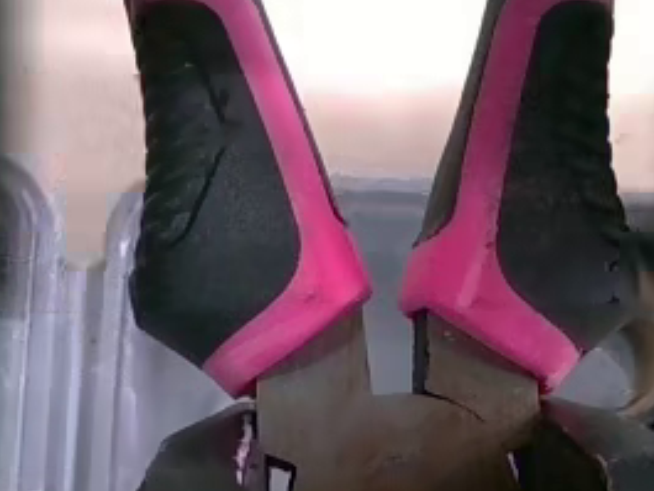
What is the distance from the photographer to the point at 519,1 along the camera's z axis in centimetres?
9.9

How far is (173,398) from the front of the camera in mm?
179

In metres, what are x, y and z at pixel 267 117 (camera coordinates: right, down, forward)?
(-0.006, -0.012, 0.093)

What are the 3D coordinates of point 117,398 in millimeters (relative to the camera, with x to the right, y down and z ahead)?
(-38, 27, 173)

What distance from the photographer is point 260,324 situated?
0.088 m

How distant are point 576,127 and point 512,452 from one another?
3.2 cm

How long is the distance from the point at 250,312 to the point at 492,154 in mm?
27

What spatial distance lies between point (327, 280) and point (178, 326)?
1.4 centimetres

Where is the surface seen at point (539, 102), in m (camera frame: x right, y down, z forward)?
(0.020, -0.014, 0.096)

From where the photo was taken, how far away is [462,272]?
90mm

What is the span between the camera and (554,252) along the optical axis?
91 mm

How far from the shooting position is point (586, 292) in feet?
0.298

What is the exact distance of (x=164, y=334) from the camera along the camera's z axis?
9.0cm

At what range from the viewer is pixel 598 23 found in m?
0.098

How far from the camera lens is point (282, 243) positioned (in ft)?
0.296
